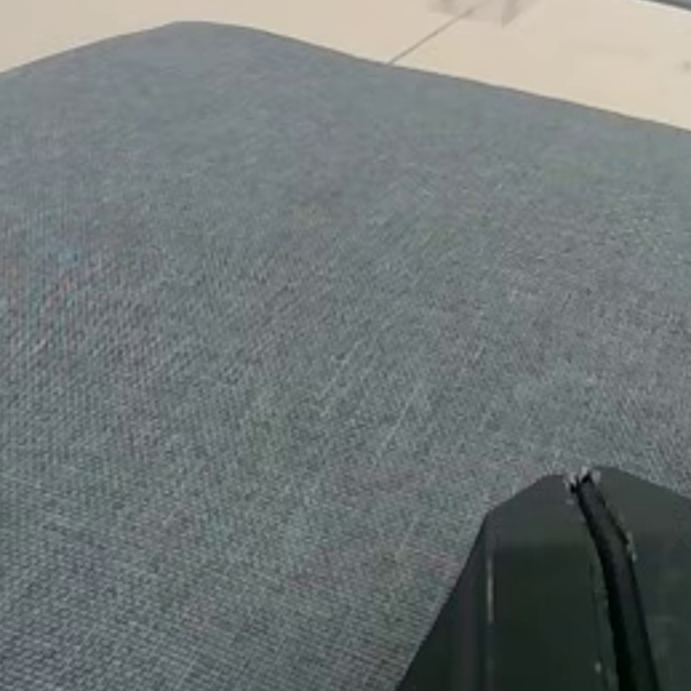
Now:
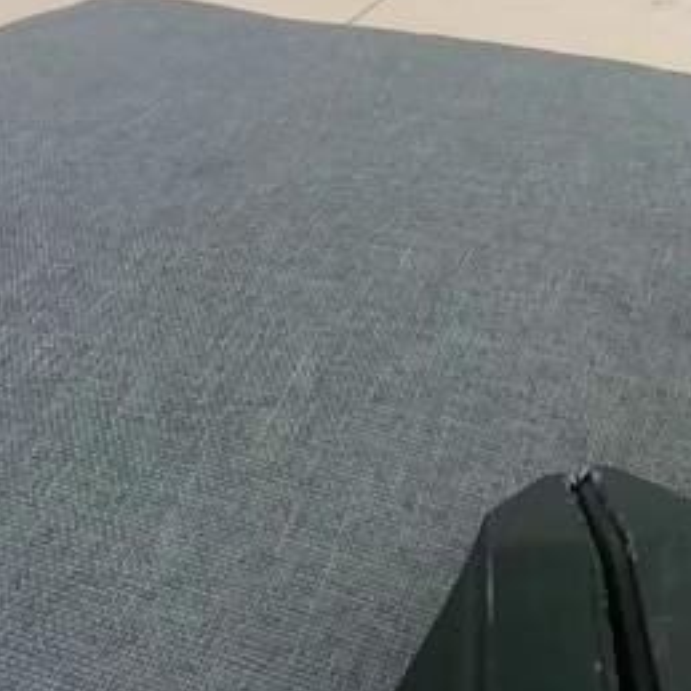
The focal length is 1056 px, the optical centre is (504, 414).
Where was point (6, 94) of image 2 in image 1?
[123, 108]
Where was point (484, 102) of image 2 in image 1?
[573, 154]
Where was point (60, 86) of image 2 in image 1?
[171, 104]
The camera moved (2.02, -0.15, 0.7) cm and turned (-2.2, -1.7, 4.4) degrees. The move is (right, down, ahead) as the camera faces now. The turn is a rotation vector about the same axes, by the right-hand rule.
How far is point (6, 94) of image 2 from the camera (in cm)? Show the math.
Same point in image 1: (123, 108)
Lens distortion: small
Without the rotation = (123, 108) rotated by (2.2, 1.7, -4.4) degrees = (130, 96)
Parallax in x = 130 - 6 = 124 px
Pixels from centre = 130 - 504 = -374 px
Depth = (focal length × move right - pixels from centre × move ahead) / parallax = (1056 × 2.02 - (-374) × 0.7) / 124 = (2133.12 - (-261.8)) / 124 = 2394.92 / 124 = 19.3 cm
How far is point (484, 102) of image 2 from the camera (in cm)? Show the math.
Same point in image 1: (573, 154)
Lens distortion: small
Without the rotation = (573, 154) rotated by (2.2, 1.7, -4.4) degrees = (583, 104)
Parallax in x = 583 - 484 = 99 px
Pixels from centre = 583 - 504 = 79 px
Depth = (focal length × move right - pixels from centre × move ahead) / parallax = (1056 × 2.02 - 79 × 0.7) / 99 = (2133.12 - 55.3) / 99 = 2077.82 / 99 = 21.0 cm
